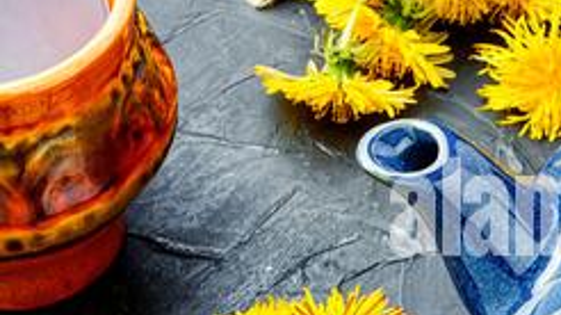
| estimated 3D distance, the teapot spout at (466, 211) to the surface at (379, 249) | 11.0 centimetres. |
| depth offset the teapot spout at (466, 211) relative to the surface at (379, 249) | -10.6 centimetres. |
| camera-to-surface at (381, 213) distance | 72.7 centimetres. |
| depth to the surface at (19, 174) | 63.8 centimetres. |
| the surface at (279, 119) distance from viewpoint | 75.2 centimetres. |
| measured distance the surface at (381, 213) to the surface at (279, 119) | 5.2 centimetres. |
